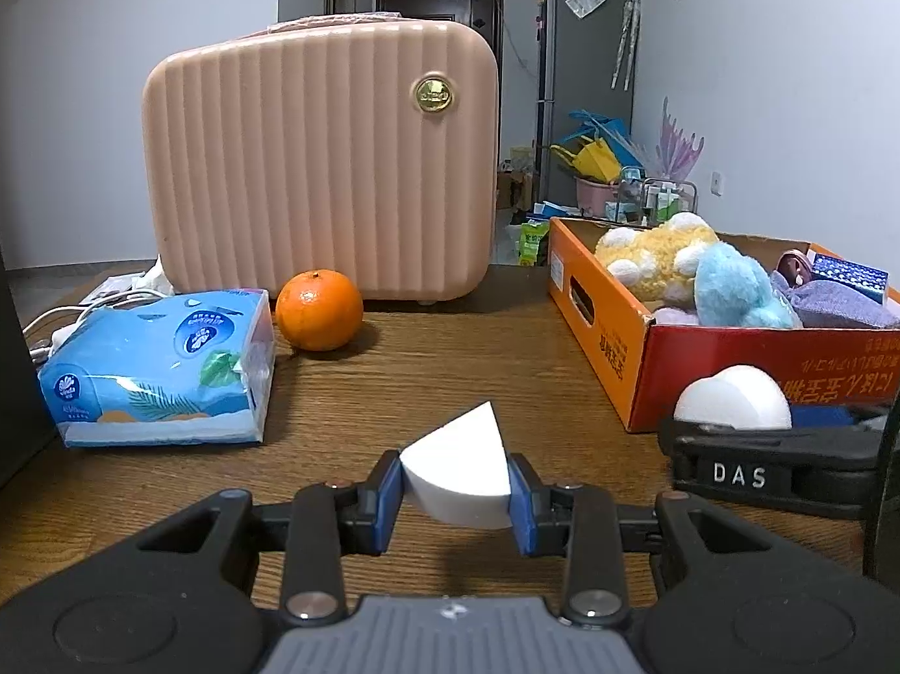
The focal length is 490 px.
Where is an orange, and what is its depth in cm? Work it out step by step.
Position in the image: (319, 311)
Edges: (319, 269), (319, 351)
Span in pixels = 351 - 269 = 82 px
True span ≈ 5.8 cm
Distance = focal length · true span / span in pixels = 490 · 5.8 / 82 = 34.7 cm
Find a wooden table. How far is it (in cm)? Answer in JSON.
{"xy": [459, 364], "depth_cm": 33.0}
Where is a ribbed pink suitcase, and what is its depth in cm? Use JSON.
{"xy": [323, 163], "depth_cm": 33.9}
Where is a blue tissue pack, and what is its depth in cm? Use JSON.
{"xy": [163, 368], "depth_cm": 22.2}
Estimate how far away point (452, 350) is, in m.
0.35
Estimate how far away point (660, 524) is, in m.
0.09
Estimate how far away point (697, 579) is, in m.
0.06
